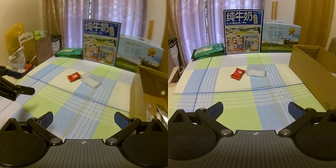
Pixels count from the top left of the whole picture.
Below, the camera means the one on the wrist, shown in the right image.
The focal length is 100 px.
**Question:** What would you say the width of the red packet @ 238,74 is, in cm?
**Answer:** 4.0 cm.

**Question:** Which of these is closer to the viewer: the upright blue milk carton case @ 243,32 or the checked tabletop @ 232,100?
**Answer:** The checked tabletop.

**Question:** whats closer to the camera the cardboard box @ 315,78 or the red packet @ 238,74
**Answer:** The cardboard box.

